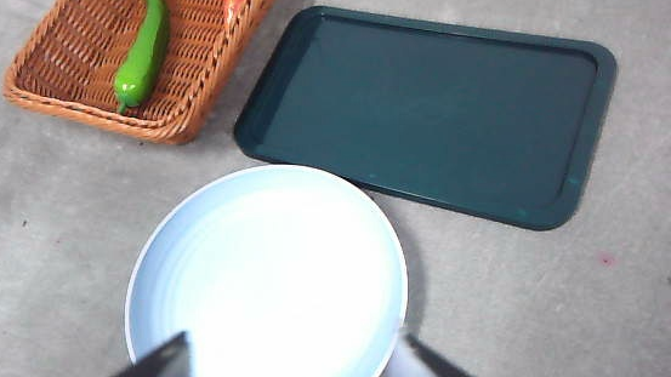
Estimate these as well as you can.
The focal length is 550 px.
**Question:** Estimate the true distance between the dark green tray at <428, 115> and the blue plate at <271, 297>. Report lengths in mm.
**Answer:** That's roughly 184 millimetres.

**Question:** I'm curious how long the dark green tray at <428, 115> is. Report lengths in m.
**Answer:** About 0.265 metres, I think.

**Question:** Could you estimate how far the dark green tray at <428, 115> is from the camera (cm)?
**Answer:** 41.9 centimetres, roughly.

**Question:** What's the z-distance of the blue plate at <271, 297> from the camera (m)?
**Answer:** Estimated at 0.390 metres.

